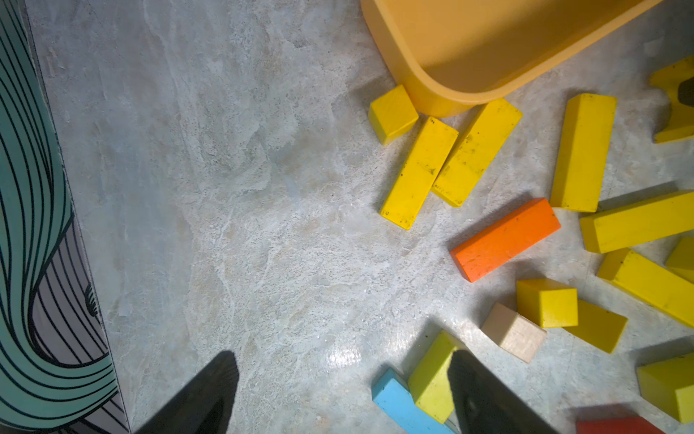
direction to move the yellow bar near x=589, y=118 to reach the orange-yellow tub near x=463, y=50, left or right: left
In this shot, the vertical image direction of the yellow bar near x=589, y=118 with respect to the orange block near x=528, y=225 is up.
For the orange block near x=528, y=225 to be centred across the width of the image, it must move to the left.
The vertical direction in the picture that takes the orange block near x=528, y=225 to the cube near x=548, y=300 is down.
